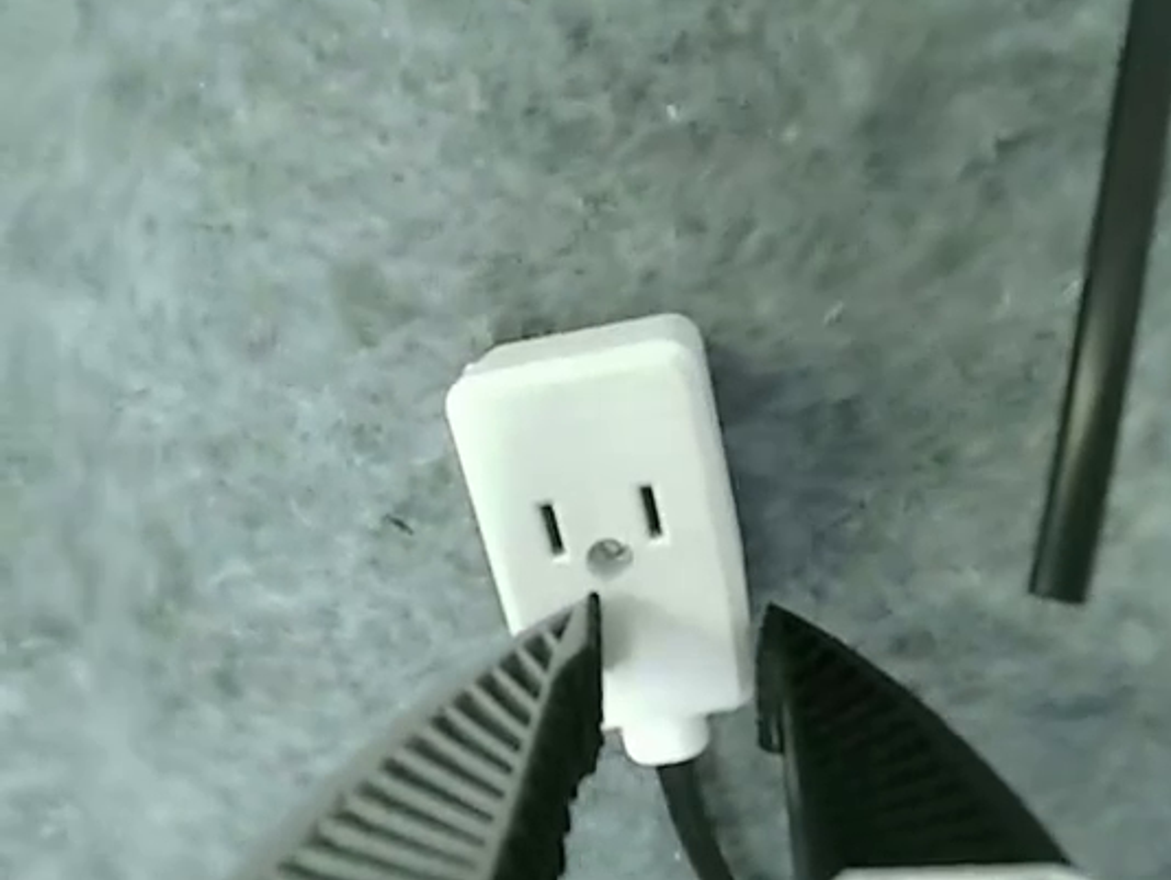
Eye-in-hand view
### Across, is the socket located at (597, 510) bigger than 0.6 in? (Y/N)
Y

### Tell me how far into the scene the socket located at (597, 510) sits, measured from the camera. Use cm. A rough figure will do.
11 cm

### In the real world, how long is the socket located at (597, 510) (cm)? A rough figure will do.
5 cm

